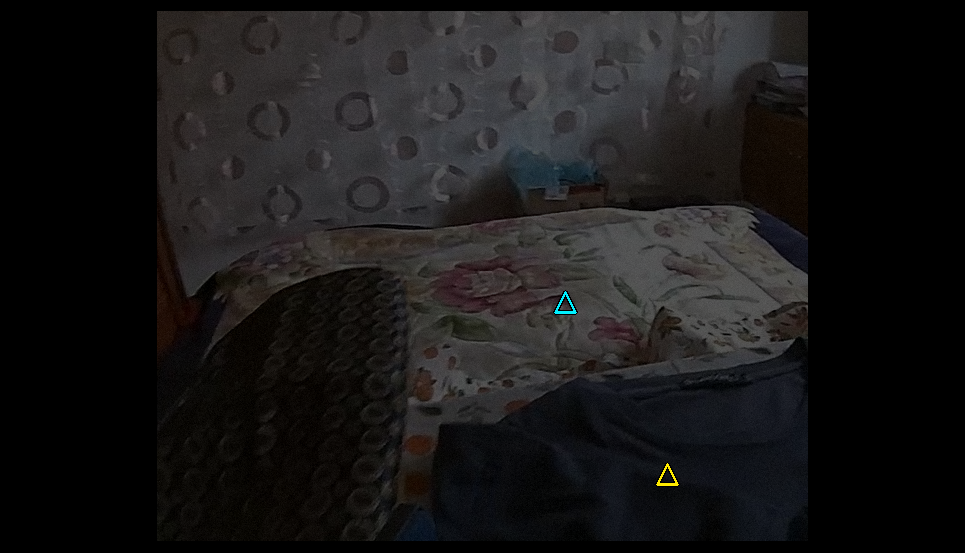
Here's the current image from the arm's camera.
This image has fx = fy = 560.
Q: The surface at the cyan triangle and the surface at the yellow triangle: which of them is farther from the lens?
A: the surface at the cyan triangle
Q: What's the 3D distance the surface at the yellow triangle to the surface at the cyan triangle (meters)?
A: 0.75 meters
